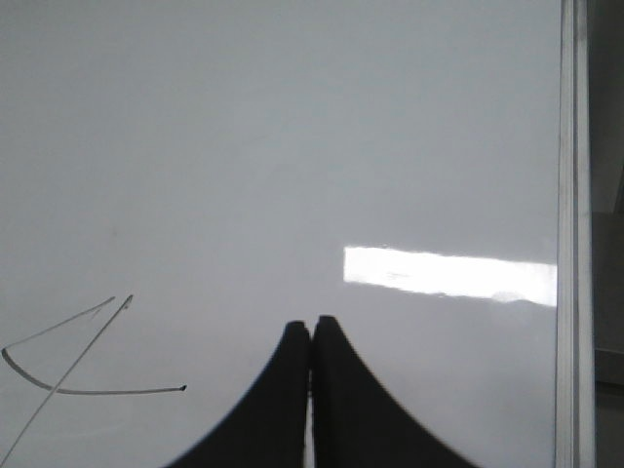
| depth at the spot at pixel (150,273) | 37.1cm |
| distance to the spot at pixel (290,210) minus distance to the spot at pixel (191,433) | 7.3cm |
| d_depth(the spot at pixel (177,175), the spot at pixel (370,305)) | 8.6cm |
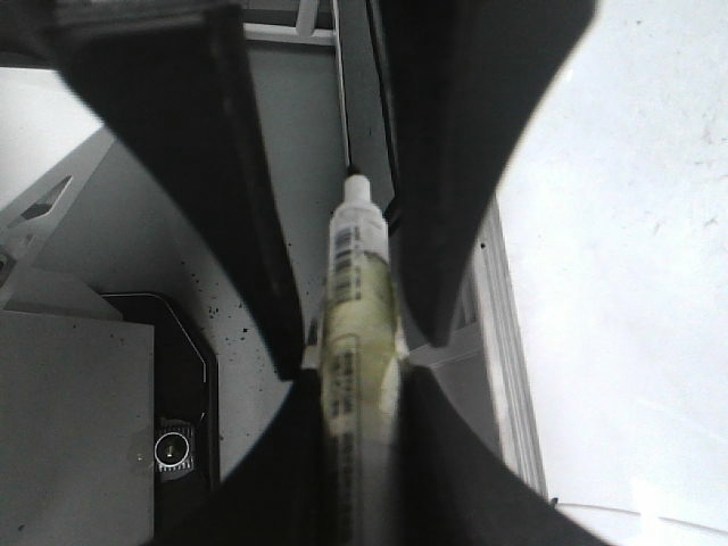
| depth at the spot at pixel (195,30) | 6.6cm |
| d_depth(the spot at pixel (152,229), the spot at pixel (506,276)) | 85.7cm |
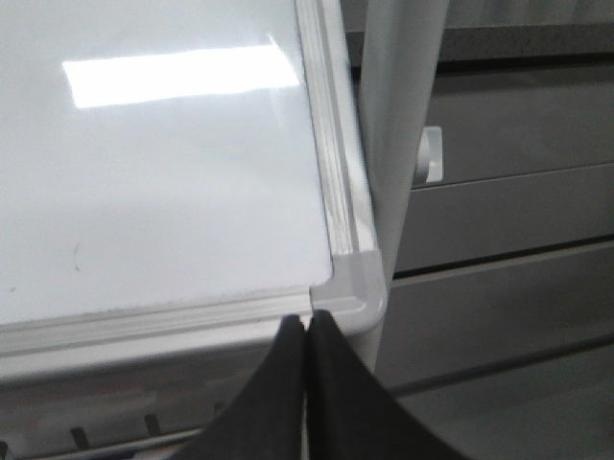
| depth at the spot at pixel (259,44) | 21.3cm |
| d_depth(the spot at pixel (593,404), the spot at pixel (215,128)) | 86.8cm |
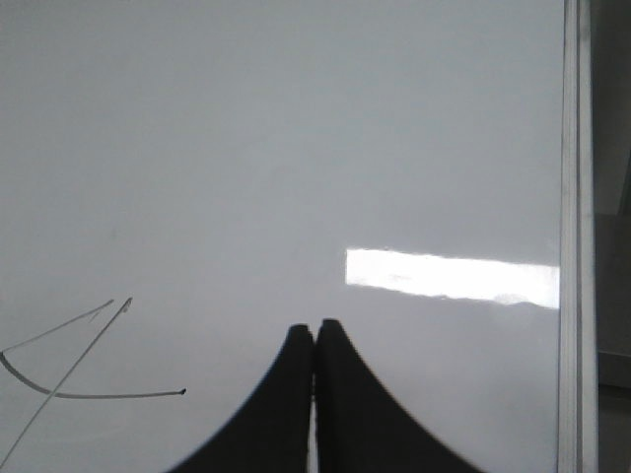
| depth at the spot at pixel (448,339) | 31.3cm |
